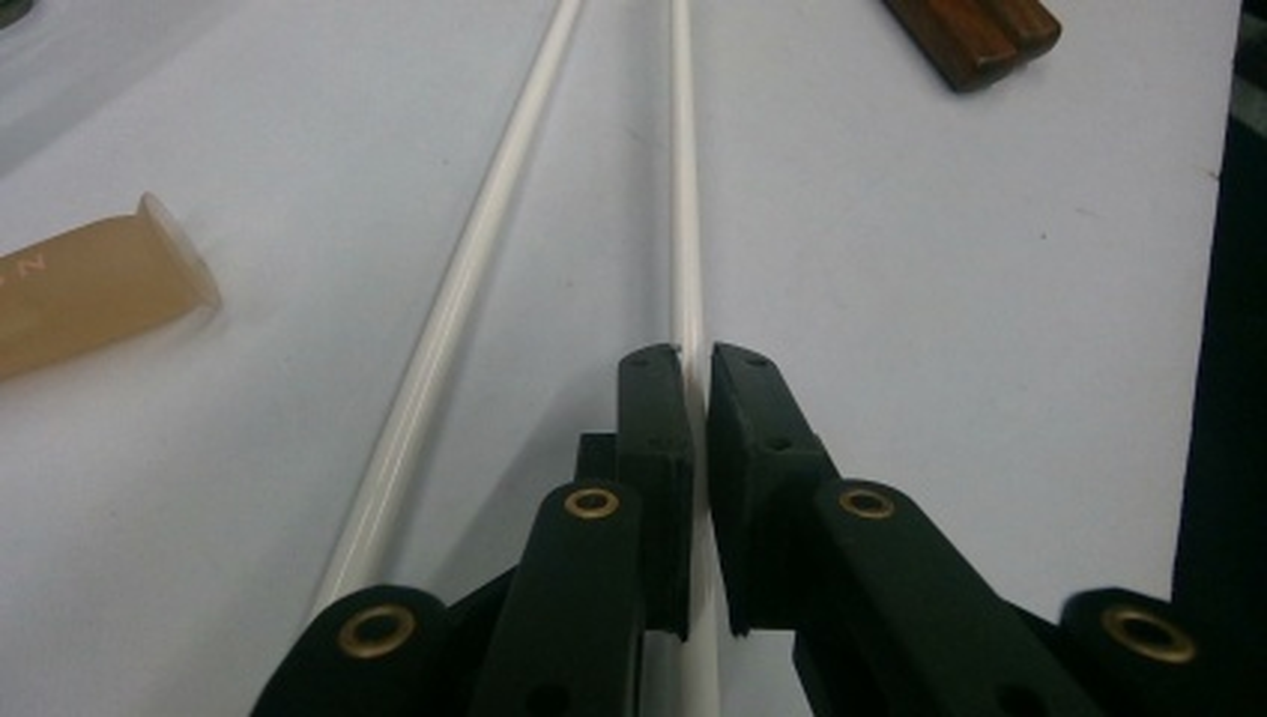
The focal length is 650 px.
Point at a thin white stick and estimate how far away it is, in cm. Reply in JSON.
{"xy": [354, 566], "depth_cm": 10.0}
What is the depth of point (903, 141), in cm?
15.6
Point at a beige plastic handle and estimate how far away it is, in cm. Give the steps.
Pixel: (109, 279)
Opposite edges: (73, 230), (111, 340)
Span in the image = sqrt((111 - 73)**2 + (340 - 230)**2) = 116 px
Physical span ~ 1.8 cm
Distance = focal length * physical span / span in the image = 650 * 1.8 / 116 = 10.1 cm
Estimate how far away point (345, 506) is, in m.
0.105
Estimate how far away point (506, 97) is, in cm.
14.7
